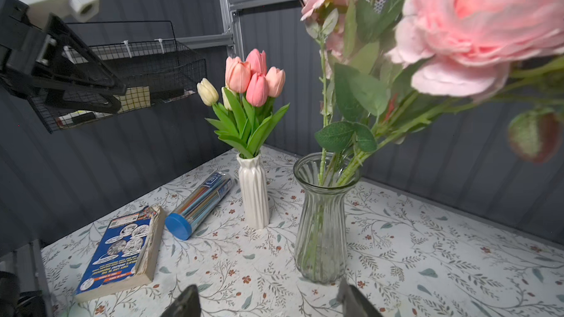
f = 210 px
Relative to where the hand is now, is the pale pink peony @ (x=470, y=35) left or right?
right
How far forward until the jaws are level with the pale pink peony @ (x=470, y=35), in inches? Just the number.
2.0
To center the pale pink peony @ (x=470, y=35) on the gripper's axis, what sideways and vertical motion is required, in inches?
3.5 to the right; 3.9 up
